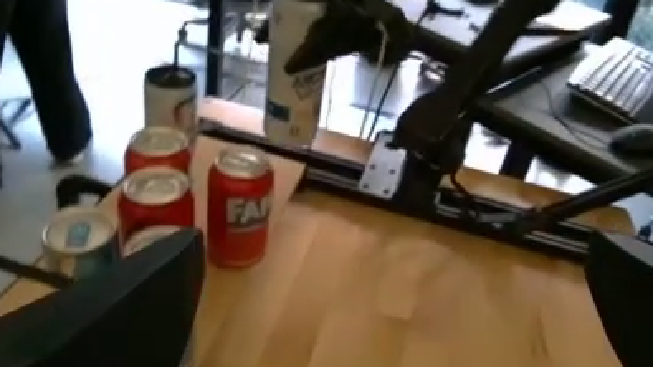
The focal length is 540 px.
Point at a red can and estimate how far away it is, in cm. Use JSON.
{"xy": [242, 171], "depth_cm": 51.1}
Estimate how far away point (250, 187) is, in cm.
50.9
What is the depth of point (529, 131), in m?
0.927
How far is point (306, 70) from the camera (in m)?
0.497
